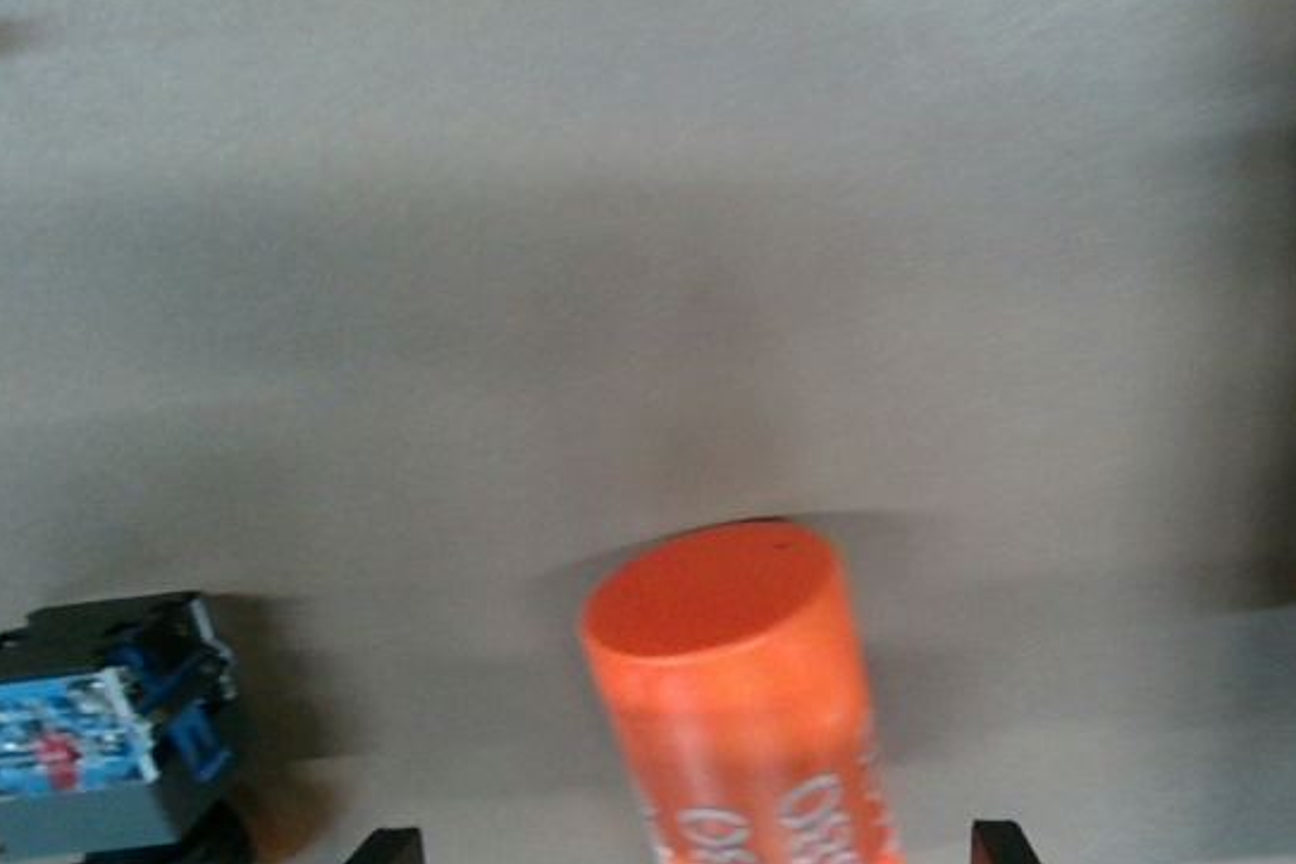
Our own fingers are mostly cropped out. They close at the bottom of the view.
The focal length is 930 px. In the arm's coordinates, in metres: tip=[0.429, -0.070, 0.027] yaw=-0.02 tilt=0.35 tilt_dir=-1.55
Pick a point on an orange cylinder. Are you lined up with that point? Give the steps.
Orange cylinder: at (719, 638)
Going straight down, the gripper lands at: (703, 844)
Gap right in the picture: about 0.005 m
Gap up in the picture: about 0.044 m
Picture right, in the arm's axes = (cos(yaw), sin(yaw)) = (cos(-0.02), sin(-0.02)) = (1.000, -0.020)
Picture up, in the arm's axes = (-sin(yaw), cos(yaw)) = (0.020, 1.000)
Move = gap right * picture right + gap up * picture up = 0.005 * (1.000, -0.020) + 0.044 * (0.020, 1.000) = (0.006, 0.044) m
Target = tip + move = (0.429, -0.070) + (0.006, 0.044) = (0.435, -0.026) m
Distance to move = sqrt(0.006^2 + 0.044^2) = 0.044 m
Lined up (within 0.02 m)? 0.044 >= 0.02, so no
